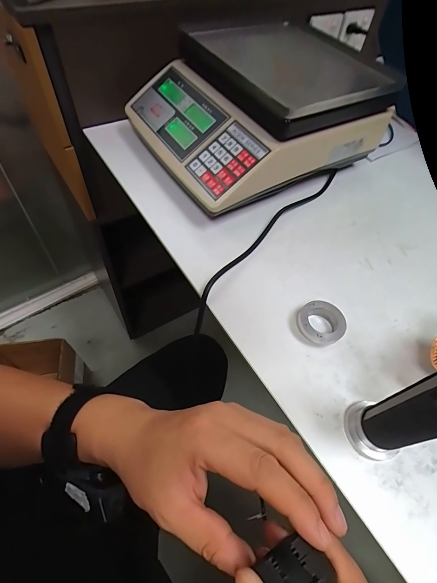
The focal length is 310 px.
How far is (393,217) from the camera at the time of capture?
0.467 meters

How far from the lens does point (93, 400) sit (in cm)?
26.5

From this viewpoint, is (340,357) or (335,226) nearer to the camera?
(340,357)

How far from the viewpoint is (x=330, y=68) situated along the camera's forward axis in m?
0.671

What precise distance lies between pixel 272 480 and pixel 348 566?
2.18 inches

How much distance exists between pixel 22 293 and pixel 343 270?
118.2 centimetres

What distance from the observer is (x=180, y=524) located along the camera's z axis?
0.187 meters

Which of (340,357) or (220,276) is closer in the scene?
(340,357)

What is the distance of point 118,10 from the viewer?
0.453 meters

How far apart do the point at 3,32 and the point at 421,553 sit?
77.2 cm

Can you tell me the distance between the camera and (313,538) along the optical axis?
161 mm

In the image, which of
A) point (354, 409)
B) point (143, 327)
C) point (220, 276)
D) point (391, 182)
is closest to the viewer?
point (354, 409)

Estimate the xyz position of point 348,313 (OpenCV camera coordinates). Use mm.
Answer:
(152, 25, 366)

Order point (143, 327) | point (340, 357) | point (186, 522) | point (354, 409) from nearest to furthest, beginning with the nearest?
point (186, 522), point (354, 409), point (340, 357), point (143, 327)

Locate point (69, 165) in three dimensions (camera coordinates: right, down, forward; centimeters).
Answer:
(-41.0, -34.5, 86.2)

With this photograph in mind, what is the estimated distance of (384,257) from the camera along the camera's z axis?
0.420 metres

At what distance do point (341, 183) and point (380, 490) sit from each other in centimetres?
41.8

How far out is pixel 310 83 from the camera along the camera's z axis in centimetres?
69.0

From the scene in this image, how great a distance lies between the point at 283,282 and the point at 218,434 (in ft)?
0.756

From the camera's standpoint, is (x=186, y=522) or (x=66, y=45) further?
(x=66, y=45)

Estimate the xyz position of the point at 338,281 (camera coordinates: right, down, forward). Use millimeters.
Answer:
(148, -12, 387)

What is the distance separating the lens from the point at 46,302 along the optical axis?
1160mm

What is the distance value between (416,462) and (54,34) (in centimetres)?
65.0
